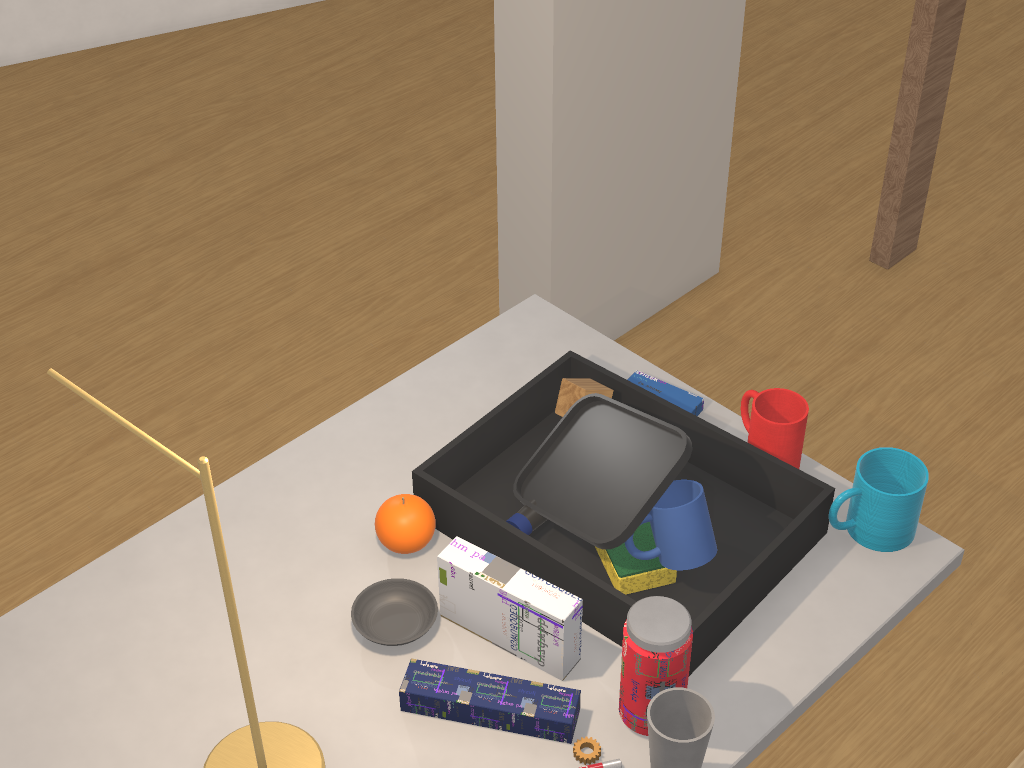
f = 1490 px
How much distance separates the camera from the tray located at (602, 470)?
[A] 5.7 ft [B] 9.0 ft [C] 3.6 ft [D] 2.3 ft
[A] 5.7 ft

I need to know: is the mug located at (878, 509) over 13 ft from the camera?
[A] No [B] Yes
[A] No

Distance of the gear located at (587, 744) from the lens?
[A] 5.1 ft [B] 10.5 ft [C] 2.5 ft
[A] 5.1 ft

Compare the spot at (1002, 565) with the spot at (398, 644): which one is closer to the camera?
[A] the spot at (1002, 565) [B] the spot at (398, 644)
[B] the spot at (398, 644)

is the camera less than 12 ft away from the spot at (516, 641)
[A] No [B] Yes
[B] Yes

